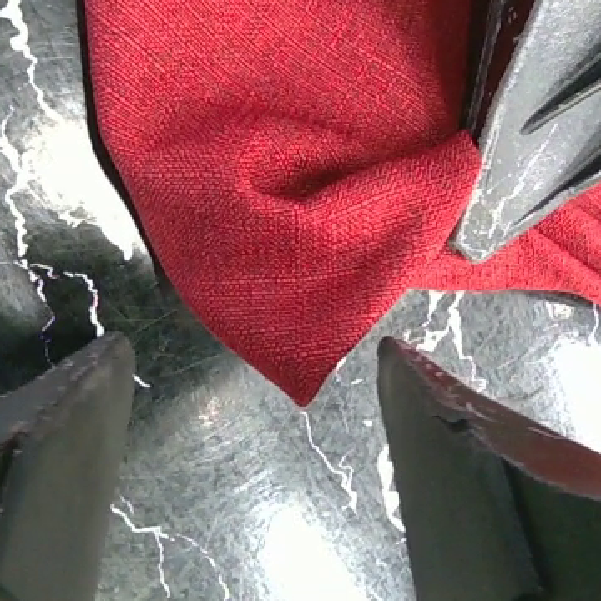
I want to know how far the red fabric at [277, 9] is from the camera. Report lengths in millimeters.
Roughly 152 millimetres.
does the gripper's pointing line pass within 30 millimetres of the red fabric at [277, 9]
no
